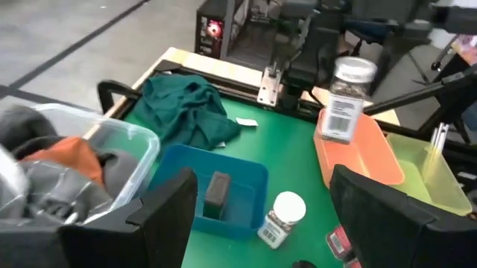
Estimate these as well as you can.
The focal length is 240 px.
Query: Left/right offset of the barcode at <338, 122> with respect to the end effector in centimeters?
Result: Maybe 11.6 centimeters to the right.
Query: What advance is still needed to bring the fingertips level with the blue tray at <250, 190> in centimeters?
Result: Around 31.3 centimeters to go.
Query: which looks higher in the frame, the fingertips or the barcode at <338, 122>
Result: The barcode at <338, 122> is higher in the frame.
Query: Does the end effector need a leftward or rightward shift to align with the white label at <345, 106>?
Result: Right, I think.
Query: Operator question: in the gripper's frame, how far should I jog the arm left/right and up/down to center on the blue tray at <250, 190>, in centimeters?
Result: It's 0.8 centimeters to the right and 20.6 centimeters down in the gripper's frame.
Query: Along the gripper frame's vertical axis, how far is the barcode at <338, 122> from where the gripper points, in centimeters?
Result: The up/down offset of the barcode at <338, 122> from the tool axis, in gripper coordinates, is 3.4 centimeters down.
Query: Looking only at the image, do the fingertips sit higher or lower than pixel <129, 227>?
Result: In the image, the fingertips appear higher than pixel <129, 227>.
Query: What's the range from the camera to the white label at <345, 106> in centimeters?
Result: It's roughly 29.7 centimeters from the lens.
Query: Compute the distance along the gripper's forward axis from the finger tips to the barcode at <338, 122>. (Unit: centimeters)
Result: Looks like 20.4 centimeters.
